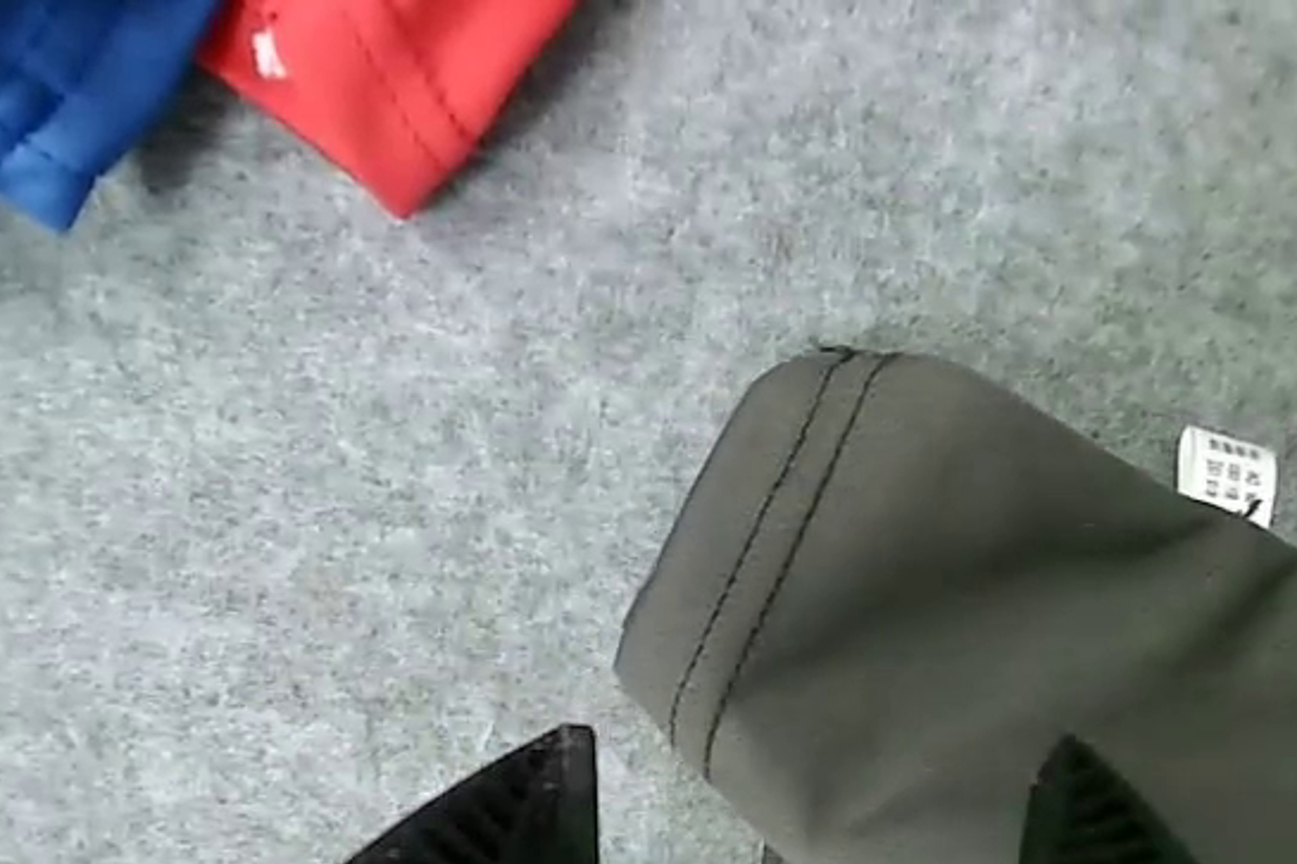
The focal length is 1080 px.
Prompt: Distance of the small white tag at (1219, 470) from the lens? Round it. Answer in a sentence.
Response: The small white tag at (1219, 470) sits 17 cm from the camera.

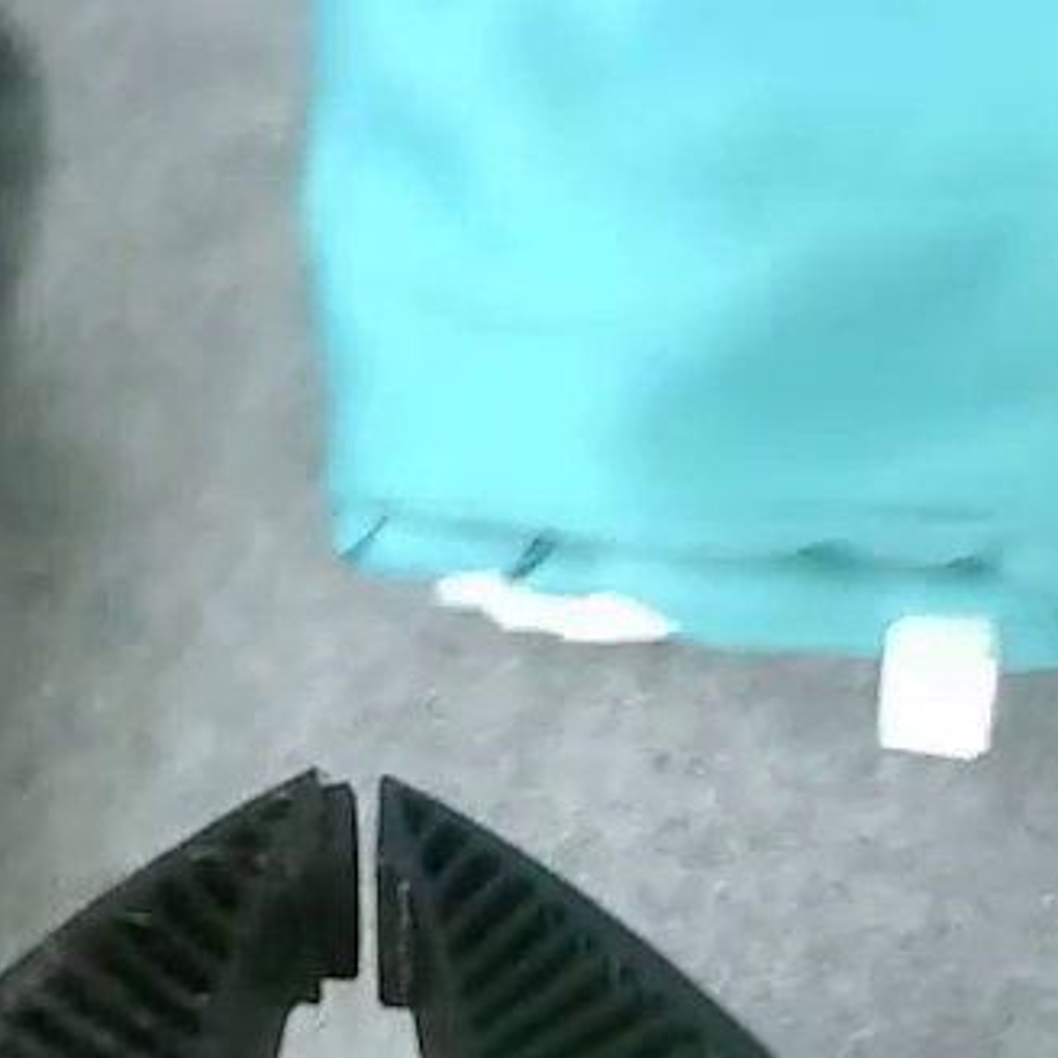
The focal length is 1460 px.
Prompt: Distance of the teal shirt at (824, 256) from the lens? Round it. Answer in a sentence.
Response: The teal shirt at (824, 256) sits 21 cm from the camera.

